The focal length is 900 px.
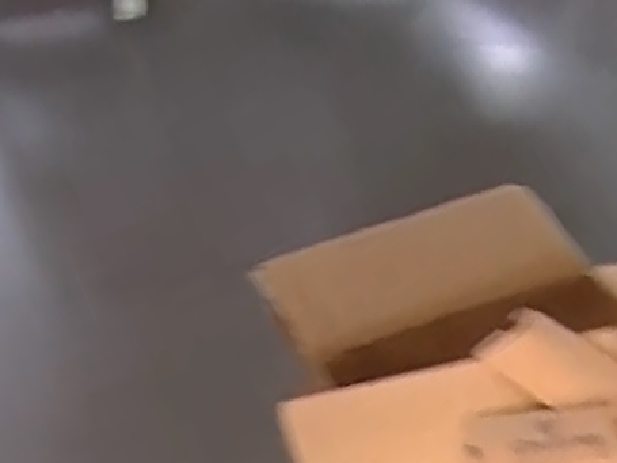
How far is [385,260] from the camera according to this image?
1.20 metres

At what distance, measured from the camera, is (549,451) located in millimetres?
479

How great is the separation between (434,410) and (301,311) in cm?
66.3

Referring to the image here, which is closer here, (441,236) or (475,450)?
(475,450)

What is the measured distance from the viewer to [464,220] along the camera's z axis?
48.34 inches

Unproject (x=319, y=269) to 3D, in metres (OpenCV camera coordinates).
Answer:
(0.014, 0.049, 1.170)

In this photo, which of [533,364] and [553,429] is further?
[533,364]

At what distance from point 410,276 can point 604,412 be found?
711mm

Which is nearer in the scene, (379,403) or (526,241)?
(379,403)

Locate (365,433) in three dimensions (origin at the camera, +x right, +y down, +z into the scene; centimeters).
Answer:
(3.2, 11.2, 50.2)

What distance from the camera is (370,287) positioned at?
3.925ft

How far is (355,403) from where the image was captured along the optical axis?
20.54 inches

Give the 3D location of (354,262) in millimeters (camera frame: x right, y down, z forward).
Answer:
(61, 41, 1187)

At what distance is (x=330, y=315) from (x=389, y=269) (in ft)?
0.33

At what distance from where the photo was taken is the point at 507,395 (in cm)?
53.3

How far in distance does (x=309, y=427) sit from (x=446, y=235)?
2.450 ft

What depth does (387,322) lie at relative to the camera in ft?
3.99

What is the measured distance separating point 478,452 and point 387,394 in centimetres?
6.6

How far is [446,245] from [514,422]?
0.72 metres

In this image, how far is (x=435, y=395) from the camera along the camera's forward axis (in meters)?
0.52

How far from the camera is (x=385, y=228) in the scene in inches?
47.52

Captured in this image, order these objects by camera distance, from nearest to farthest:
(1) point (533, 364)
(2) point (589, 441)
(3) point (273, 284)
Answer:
(2) point (589, 441), (1) point (533, 364), (3) point (273, 284)

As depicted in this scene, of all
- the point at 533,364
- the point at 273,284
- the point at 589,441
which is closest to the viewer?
the point at 589,441
